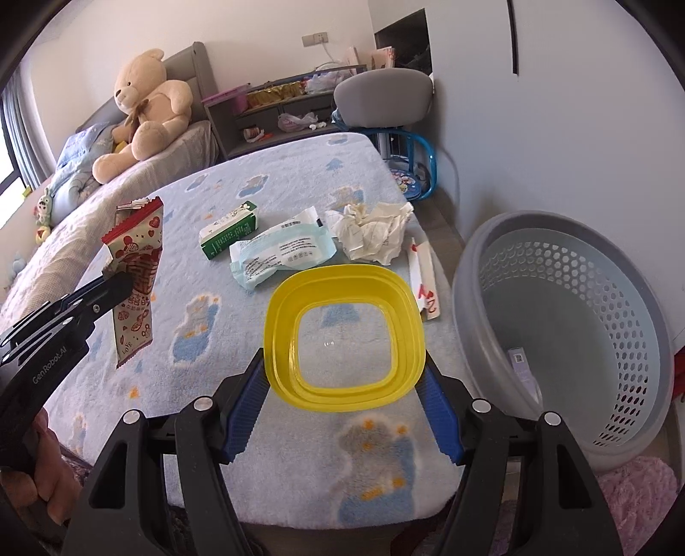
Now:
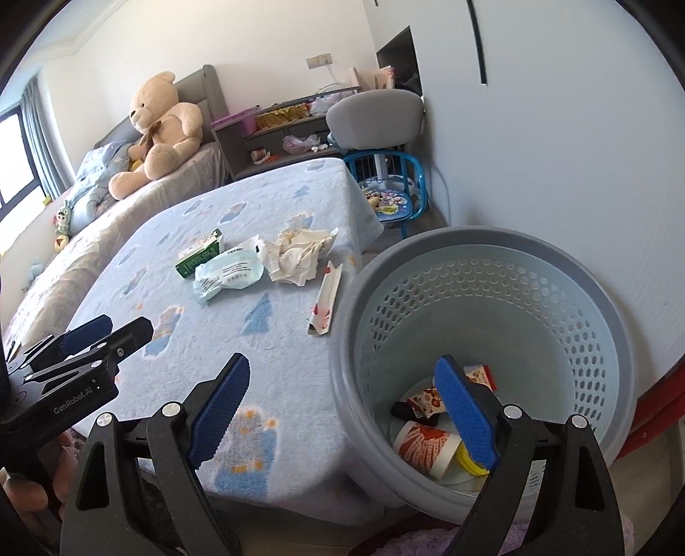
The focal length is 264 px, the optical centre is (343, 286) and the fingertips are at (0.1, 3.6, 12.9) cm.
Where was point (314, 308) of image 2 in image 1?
[419, 289]
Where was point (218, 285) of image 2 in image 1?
[273, 267]
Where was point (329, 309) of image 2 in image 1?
[431, 290]
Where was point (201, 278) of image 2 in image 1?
[246, 258]
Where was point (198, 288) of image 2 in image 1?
[239, 270]
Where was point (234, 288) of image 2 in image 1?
[295, 269]
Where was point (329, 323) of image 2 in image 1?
[438, 305]
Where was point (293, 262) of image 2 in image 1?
[379, 238]
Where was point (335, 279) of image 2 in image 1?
[426, 258]
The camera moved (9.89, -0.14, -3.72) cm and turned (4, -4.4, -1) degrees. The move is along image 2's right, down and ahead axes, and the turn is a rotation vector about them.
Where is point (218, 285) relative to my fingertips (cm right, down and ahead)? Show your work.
In image 1: (273, 267)
Lens distortion: too large to triangulate
Depth by eye ~ 28.3 cm
Right of the camera ~ -14.5 cm
Down from the camera ~ -0.1 cm
Offset = (right, down, depth) - fingertips = (-14.5, -0.1, 28.3) - (0.1, 3.6, 12.9) = (-14.6, -3.7, 15.4) cm
Between the fingers? no
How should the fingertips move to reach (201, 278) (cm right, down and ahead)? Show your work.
In image 1: (246, 258)
Lens distortion: too large to triangulate
Depth by eye ~ 29.1 cm
Right of the camera ~ -17.5 cm
Down from the camera ~ -1.1 cm
Offset = (right, down, depth) - fingertips = (-17.5, -1.1, 29.1) - (0.1, 3.6, 12.9) = (-17.6, -4.7, 16.2) cm
Between the fingers? no
